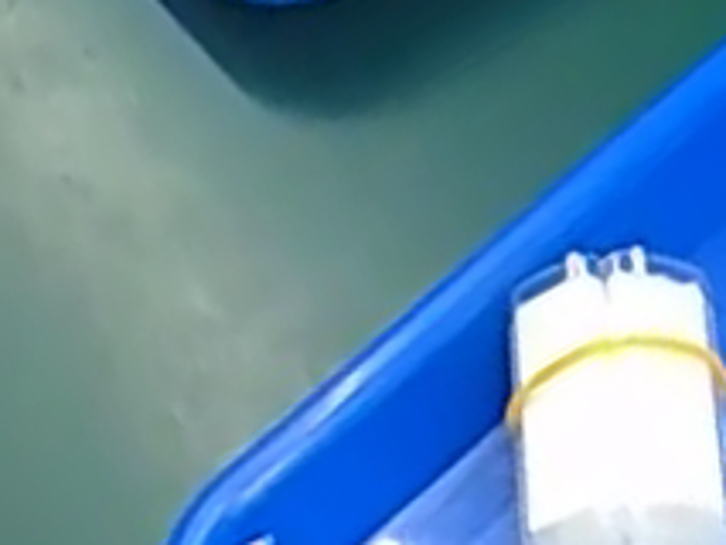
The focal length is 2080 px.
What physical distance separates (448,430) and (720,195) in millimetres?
75

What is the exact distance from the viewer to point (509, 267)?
0.395m

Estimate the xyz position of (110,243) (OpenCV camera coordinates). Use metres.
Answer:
(-0.053, -0.006, 0.448)

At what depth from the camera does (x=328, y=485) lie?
38.9 cm

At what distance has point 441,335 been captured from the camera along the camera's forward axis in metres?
0.391

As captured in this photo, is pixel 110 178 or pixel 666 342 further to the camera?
pixel 110 178

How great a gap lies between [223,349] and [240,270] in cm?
1.9

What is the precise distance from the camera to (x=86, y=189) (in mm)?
454

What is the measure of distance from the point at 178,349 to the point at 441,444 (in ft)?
0.217

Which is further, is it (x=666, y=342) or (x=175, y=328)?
(x=175, y=328)

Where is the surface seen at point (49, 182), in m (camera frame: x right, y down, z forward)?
(-0.068, -0.020, 0.462)

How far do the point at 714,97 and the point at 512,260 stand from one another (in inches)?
2.13

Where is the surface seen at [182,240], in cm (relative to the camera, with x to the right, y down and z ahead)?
(-3.7, -0.7, 44.0)

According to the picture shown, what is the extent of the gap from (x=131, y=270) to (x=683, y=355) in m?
0.131

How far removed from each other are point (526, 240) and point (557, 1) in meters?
0.108

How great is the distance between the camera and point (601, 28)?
1.587 feet

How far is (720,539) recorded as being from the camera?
0.356 metres

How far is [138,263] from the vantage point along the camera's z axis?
0.443m

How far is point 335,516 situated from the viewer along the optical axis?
39.2 centimetres

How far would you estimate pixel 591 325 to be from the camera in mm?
368
